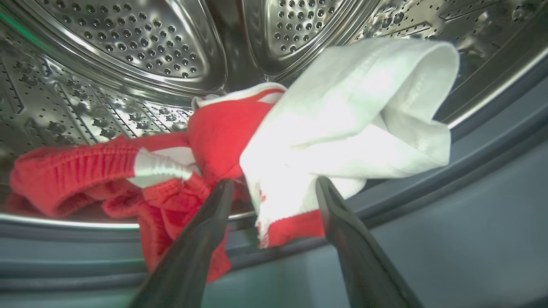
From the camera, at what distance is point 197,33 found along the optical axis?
0.908ft

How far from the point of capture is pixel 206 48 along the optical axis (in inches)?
11.52

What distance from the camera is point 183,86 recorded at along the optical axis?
319 mm

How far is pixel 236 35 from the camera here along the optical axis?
11.09 inches

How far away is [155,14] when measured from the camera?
0.253 meters

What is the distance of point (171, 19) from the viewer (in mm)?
260

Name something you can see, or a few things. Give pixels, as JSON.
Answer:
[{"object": "grey gasket", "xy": [471, 179]}, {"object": "steel drum", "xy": [128, 38]}]

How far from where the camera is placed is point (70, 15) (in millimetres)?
226
